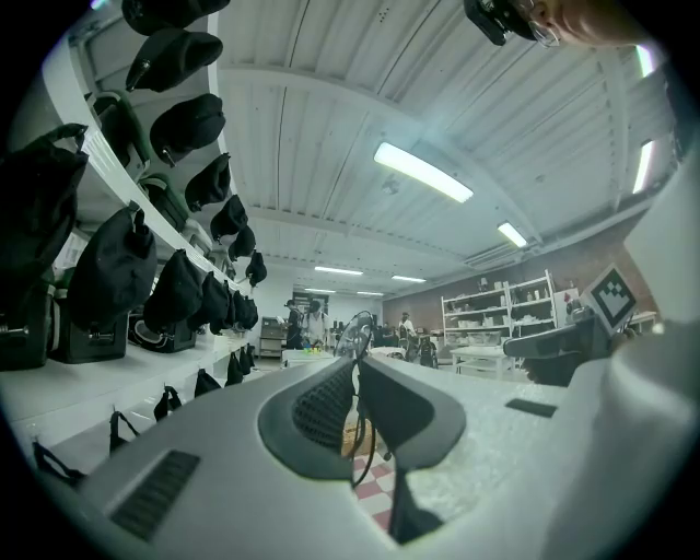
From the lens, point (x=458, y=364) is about 2.034 meters away.
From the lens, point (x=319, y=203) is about 2.303 meters away.
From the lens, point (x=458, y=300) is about 4.267 meters away.
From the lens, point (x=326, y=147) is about 1.423 meters away.
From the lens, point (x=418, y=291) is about 5.295 meters away.
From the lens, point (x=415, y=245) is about 3.322 meters away.
